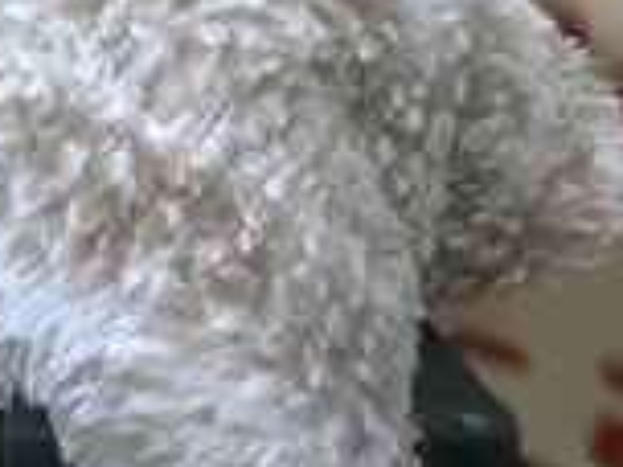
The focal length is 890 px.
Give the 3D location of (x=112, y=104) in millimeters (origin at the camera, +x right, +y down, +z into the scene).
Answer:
(-17, -11, 77)

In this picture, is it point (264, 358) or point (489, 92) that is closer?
point (264, 358)

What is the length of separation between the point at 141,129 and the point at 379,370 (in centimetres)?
2.9

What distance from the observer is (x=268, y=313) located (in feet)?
0.242

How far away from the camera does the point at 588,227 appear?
4.01 inches

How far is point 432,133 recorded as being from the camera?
0.091 metres

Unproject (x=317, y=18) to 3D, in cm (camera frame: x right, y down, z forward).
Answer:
(0.0, -2.0, 8.6)

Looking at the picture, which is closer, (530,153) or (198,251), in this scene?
(198,251)

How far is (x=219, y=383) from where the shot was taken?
7.1 cm

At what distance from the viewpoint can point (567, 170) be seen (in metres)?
0.100

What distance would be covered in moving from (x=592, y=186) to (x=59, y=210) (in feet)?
0.188

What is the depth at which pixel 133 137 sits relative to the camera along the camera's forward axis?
0.076m

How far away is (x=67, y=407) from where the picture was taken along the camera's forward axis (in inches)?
2.77

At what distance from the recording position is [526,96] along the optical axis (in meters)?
0.096

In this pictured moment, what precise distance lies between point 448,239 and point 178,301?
0.037 m

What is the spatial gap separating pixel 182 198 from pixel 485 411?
0.109 feet

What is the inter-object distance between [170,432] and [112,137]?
26mm

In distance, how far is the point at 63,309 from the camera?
72 mm

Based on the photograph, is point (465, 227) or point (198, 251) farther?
point (465, 227)

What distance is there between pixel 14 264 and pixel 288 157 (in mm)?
25

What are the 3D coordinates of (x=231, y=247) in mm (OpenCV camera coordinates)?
(-7, 1, 74)
